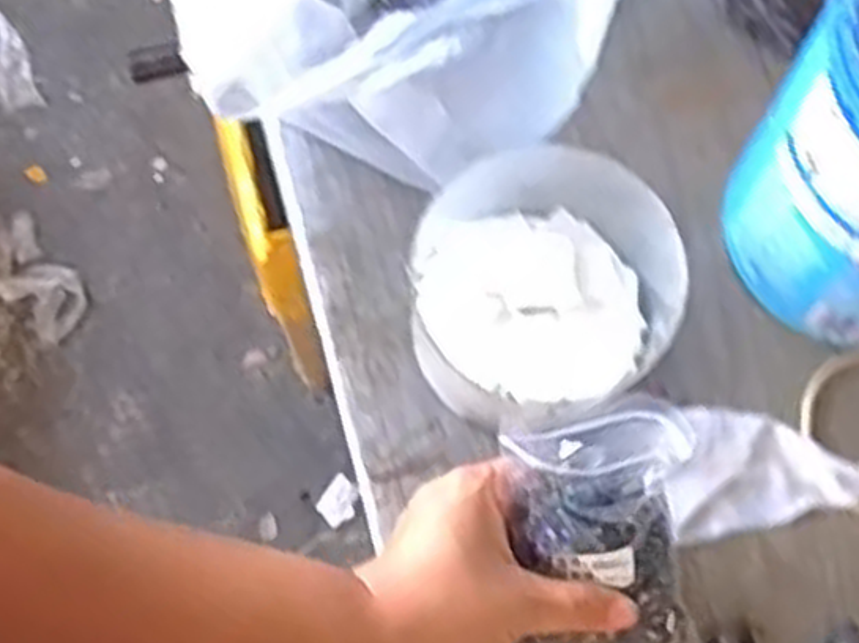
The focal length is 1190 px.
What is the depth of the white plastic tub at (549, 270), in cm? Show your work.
Opposite edges: (547, 144), (547, 423)
Real size: about 12.5 cm
Size in the image = 423 - 144 = 279 px
Distance from the camera = focal length * real size / size in the image = 1190 * 12.5 / 279 = 53.3 cm
